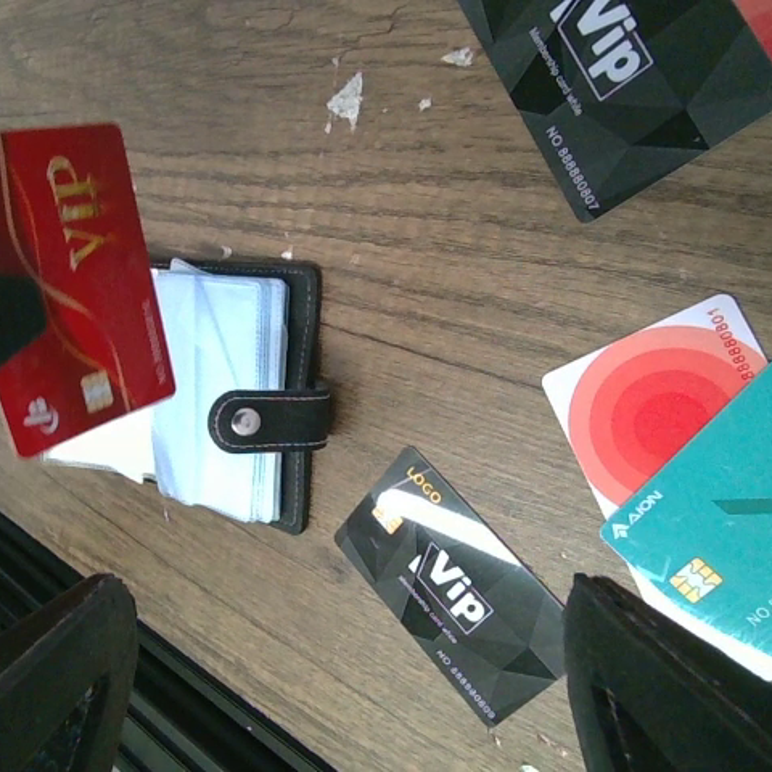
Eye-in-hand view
Prompt: Camera distance of the black card at [473, 607] (inches)? Round it.
Response: 8

Prompt: Measure longest side of the black card at [473, 607]. (Unit: inches) Round it.
Response: 3

Prompt: Could you work out the distance between the black card at [473, 607] and the teal card at [740, 529] (inches)? Round it.
Response: 3

